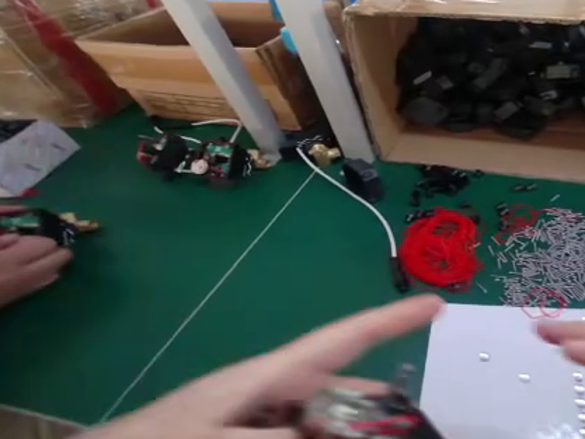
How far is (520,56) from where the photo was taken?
531 millimetres

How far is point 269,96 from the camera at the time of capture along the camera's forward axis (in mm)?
651

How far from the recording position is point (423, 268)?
0.46m

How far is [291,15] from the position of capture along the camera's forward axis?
41.9 cm

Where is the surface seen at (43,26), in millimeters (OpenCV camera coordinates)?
(-359, -395, 786)

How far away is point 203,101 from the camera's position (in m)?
0.82

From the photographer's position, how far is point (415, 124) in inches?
24.83

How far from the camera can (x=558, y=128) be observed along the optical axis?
55.0cm

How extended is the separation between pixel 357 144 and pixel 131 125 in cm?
48.6

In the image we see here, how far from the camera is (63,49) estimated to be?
2.690ft

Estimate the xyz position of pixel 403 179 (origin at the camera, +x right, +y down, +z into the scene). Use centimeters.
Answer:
(14.2, -6.9, 57.3)

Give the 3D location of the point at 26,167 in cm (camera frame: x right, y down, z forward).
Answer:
(-36.7, -11.3, 81.9)

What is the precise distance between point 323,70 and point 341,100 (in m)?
0.06

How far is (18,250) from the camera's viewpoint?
0.58 m
